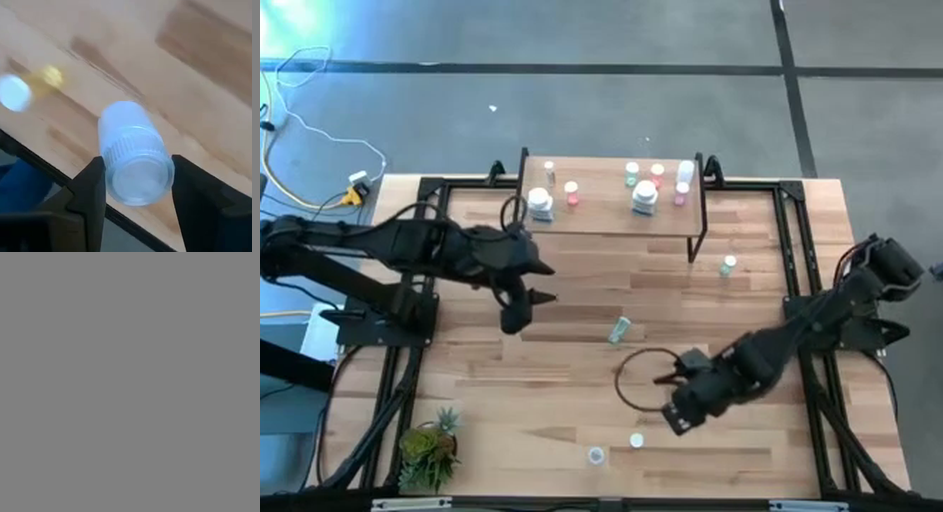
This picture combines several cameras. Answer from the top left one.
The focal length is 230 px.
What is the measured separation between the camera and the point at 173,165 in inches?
3.83

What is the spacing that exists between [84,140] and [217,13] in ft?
0.548

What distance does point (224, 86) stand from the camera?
185mm

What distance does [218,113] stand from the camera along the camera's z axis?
19.6 centimetres

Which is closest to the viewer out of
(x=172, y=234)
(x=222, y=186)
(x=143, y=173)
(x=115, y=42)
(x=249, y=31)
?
(x=222, y=186)

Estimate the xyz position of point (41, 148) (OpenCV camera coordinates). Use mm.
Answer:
(-101, 27, 269)

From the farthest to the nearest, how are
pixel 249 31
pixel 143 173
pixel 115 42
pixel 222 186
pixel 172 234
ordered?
pixel 172 234, pixel 115 42, pixel 249 31, pixel 143 173, pixel 222 186

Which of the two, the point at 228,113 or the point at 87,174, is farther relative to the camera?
the point at 228,113

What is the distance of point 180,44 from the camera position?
0.181 meters

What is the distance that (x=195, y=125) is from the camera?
0.673 ft

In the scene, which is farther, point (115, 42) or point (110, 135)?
point (115, 42)

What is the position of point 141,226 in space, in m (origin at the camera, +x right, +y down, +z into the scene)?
(0.019, 0.123, 0.277)

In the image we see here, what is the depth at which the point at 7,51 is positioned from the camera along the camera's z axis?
22.6cm

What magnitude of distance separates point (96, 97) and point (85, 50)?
4.4cm

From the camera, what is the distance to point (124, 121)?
125 millimetres

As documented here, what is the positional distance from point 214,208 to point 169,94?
0.146 meters

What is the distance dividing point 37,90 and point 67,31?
0.060 meters

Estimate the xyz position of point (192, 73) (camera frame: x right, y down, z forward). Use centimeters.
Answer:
(5.4, -4.3, 18.7)

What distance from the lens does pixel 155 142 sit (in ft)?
0.347

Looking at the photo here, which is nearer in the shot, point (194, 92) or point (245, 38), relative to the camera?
point (245, 38)

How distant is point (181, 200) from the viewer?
0.087 metres

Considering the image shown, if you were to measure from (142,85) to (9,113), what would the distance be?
163mm

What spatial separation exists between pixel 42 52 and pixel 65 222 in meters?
0.204
